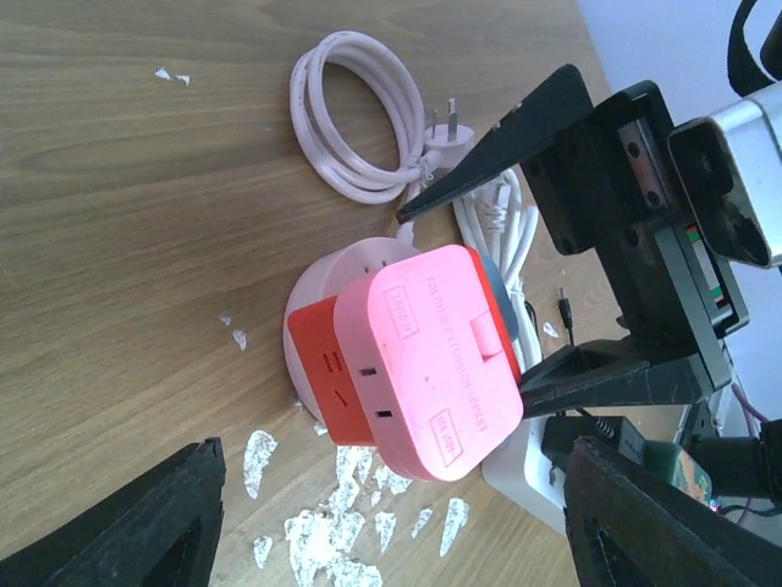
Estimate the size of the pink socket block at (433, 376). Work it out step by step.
Actual span ≈ 6.4 cm
Opposite edges: (392, 264), (468, 472)
Span in the image = √((468 − 392)² + (472 − 264)²) = 221 px
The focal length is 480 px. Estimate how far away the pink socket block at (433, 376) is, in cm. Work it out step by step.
Distance = focal length × actual span ÷ span in the image = 480 × 6.4 ÷ 221 = 13.9 cm
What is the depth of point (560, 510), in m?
0.300
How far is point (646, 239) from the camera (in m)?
0.173
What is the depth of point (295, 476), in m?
0.214
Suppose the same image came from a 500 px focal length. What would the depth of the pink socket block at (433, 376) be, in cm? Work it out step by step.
Distance = focal length × actual span ÷ span in the image = 500 × 6.4 ÷ 221 = 14.5 cm
